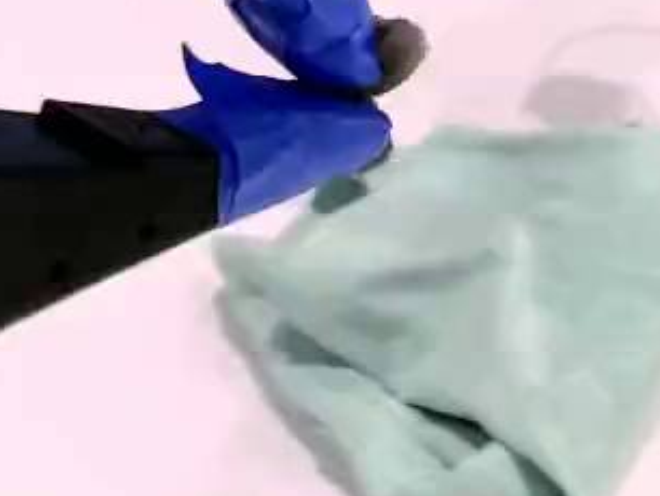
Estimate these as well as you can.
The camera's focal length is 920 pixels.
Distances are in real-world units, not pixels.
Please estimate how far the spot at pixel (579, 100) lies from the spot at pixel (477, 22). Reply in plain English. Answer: My estimate is 5.8 cm.
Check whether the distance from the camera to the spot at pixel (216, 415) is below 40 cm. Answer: Yes.
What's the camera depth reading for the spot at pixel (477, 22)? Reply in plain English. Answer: Roughly 29.4 cm.
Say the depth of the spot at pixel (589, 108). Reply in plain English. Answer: The depth is 25.1 cm.
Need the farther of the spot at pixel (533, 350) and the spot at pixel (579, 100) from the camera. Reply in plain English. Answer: That would be the spot at pixel (579, 100).
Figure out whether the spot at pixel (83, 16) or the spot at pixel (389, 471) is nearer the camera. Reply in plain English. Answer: I'd say the spot at pixel (389, 471).
